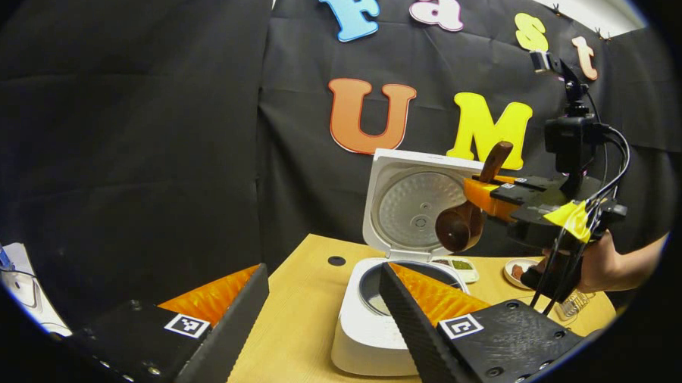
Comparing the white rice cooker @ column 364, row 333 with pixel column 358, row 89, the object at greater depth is pixel column 358, row 89.
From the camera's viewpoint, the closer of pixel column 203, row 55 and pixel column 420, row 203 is pixel column 420, row 203.
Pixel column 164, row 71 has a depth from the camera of 16.9 in.
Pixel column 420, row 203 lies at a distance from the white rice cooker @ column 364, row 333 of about 10.8 in.
